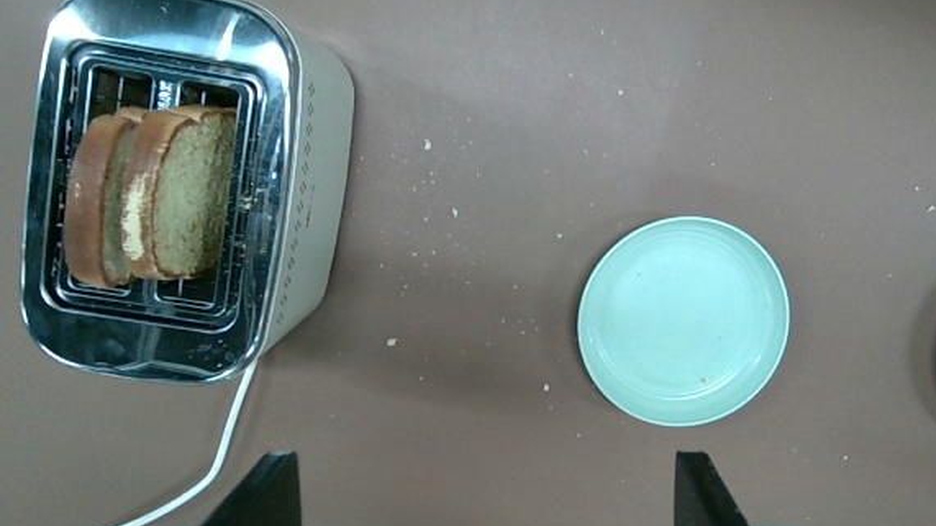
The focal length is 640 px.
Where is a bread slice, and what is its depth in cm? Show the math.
Location: (181, 164)
Endpoints: (164, 278), (185, 108)
Span in the image = sqrt((185 - 164)^2 + (278 - 108)^2) = 171 px
Real span ≈ 10.0 cm
Distance = focal length * real span / span in the image = 640 * 10.0 / 171 = 37.4 cm
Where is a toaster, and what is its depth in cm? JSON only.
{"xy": [151, 45], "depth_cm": 37.6}
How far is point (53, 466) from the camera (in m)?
0.582
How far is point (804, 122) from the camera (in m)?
0.592
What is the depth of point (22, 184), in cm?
55.6
